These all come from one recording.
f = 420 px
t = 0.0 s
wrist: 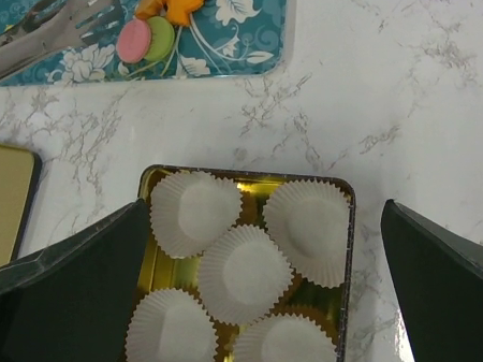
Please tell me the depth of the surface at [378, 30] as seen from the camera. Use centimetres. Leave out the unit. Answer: 36.5
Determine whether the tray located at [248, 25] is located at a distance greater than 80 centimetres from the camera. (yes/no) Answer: no
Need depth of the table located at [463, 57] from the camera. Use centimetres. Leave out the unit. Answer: 34.0
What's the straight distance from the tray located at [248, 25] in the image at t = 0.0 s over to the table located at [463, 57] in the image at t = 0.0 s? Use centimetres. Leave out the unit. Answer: 19.7
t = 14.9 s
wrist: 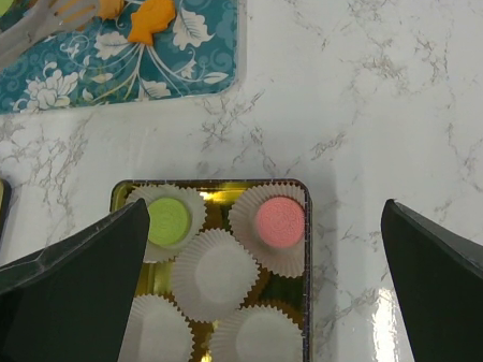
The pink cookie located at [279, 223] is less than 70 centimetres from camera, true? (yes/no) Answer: yes
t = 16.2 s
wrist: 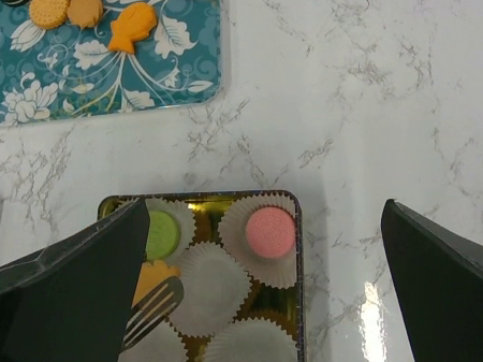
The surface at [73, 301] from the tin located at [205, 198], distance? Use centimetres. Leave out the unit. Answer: 27.3
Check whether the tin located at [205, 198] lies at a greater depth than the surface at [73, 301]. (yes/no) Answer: yes
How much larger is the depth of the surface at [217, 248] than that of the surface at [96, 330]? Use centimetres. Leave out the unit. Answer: 24.7
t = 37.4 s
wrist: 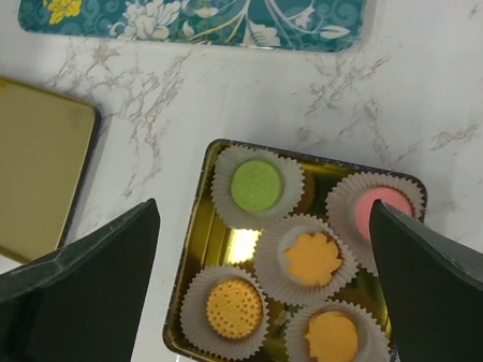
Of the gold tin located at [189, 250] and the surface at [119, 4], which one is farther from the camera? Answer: surface at [119, 4]
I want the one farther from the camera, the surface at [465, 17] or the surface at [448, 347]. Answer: surface at [465, 17]
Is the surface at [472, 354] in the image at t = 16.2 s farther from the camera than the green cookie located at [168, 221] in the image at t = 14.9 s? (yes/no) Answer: no
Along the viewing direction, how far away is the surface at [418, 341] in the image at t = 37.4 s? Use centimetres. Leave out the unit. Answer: 10.5
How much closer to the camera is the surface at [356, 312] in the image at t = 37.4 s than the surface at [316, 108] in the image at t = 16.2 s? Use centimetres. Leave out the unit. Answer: 8.7
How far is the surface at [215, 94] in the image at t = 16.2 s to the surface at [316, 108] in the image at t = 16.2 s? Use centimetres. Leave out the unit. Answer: 10.1
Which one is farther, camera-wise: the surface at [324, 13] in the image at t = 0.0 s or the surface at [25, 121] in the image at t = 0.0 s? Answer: surface at [25, 121] in the image at t = 0.0 s
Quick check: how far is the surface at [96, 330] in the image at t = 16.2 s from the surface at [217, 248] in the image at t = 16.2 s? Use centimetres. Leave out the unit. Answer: 24.9
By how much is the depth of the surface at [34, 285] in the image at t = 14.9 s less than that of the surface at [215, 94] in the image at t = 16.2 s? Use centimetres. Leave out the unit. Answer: 33.6
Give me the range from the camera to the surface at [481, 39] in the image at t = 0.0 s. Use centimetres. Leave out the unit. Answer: 33.8
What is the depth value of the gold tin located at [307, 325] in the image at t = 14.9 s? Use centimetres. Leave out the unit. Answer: 32.2
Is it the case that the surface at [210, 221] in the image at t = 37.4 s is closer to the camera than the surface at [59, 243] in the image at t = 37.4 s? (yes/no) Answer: yes
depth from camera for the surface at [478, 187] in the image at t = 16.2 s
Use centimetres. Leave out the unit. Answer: 35.7
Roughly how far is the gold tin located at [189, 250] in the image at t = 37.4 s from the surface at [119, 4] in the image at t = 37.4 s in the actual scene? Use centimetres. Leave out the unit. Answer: 27.3
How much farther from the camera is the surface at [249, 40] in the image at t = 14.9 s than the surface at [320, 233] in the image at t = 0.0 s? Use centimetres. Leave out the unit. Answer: 9.3
